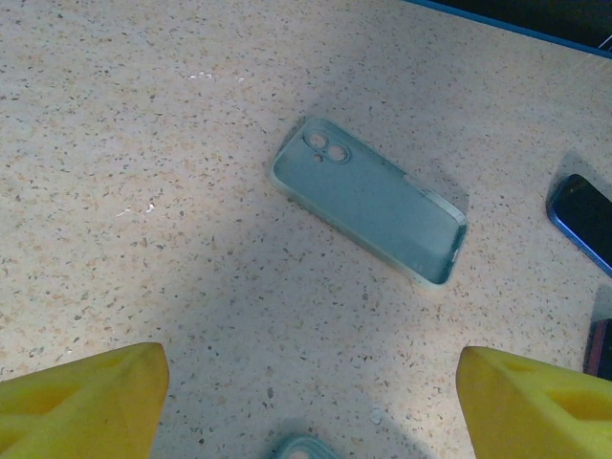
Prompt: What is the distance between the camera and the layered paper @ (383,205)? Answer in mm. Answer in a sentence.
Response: I don't see any layered paper in this image.

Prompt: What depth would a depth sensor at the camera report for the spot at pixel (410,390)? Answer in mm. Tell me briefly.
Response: Roughly 227 millimetres from the viewpoint.

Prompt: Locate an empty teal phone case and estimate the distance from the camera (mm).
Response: (368,198), 281 millimetres

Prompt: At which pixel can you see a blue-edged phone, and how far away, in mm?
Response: (583,220), 328 millimetres

